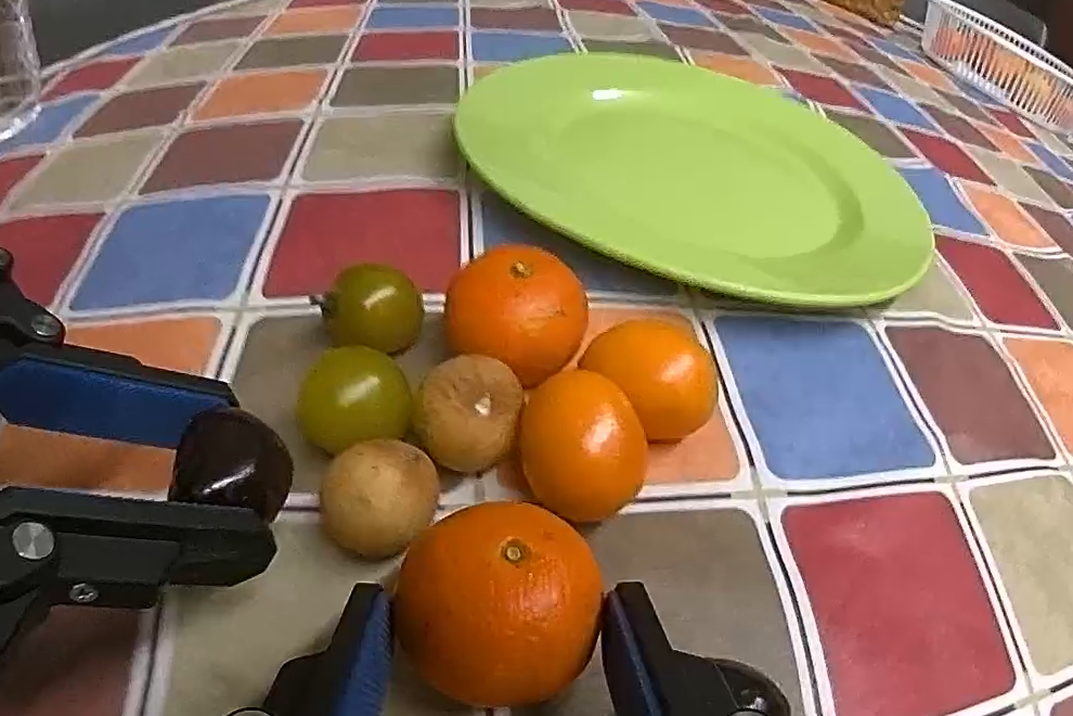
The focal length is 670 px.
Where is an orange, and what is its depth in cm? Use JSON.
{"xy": [496, 604], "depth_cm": 11.0}
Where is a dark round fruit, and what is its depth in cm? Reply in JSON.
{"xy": [231, 458], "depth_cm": 12.3}
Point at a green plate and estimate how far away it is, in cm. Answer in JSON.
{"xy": [689, 174], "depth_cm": 27.9}
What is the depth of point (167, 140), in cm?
28.8
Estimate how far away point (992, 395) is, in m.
0.210
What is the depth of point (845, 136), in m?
0.305
